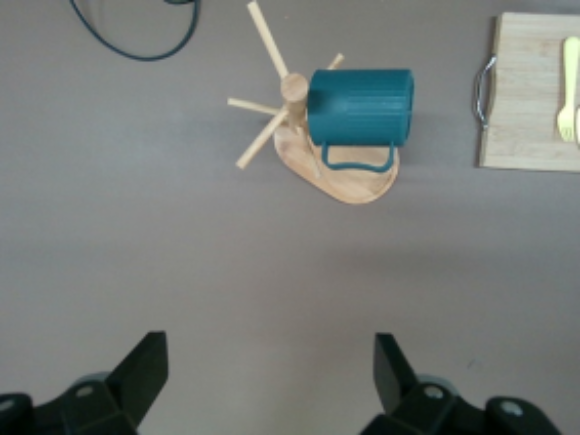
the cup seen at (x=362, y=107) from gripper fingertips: 26 cm
